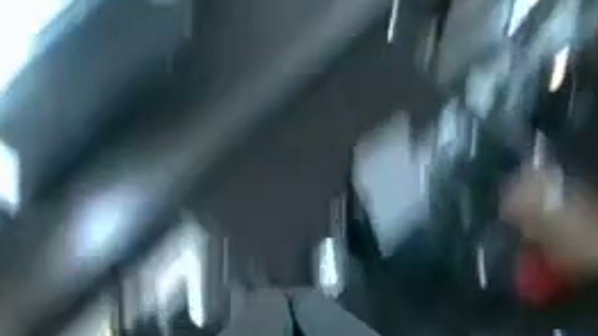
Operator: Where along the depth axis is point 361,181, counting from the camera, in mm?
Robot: Depth: 3802 millimeters.
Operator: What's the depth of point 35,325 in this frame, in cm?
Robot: Approximately 361.6 centimeters.
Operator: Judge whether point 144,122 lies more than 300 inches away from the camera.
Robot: No.
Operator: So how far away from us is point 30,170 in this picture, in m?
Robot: Roughly 3.541 meters from the viewpoint.
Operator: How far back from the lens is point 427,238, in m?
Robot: It's about 3.799 meters away.
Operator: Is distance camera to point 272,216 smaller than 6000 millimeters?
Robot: Yes.
